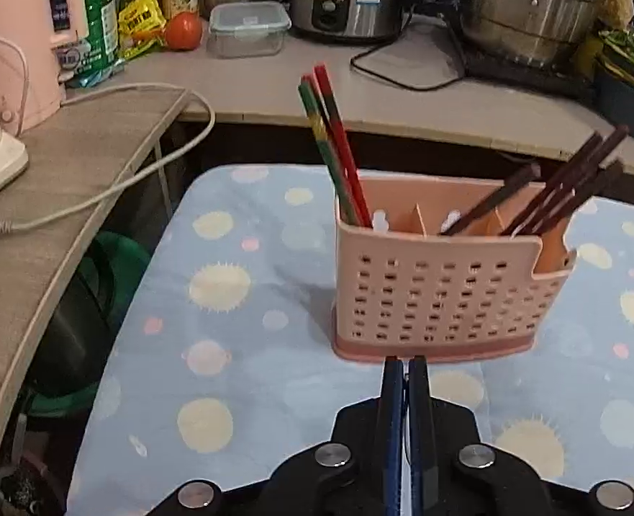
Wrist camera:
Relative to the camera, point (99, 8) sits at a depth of 59cm.
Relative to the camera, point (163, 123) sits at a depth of 54cm.
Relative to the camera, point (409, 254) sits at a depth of 28cm.
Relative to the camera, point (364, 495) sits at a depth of 7cm.
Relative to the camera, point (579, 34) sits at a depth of 66cm.
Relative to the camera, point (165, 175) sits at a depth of 70cm.
